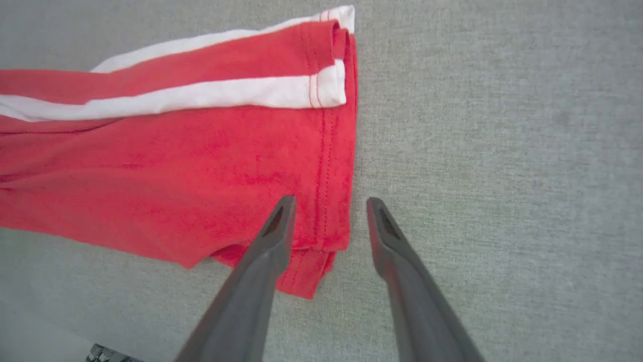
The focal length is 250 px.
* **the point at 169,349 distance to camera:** 16.5 centimetres
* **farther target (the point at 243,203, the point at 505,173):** the point at 243,203
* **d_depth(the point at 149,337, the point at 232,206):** 3.0 centimetres
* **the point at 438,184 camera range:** 11.7 centimetres
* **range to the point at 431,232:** 11.6 centimetres
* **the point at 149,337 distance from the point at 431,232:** 20.0 centimetres
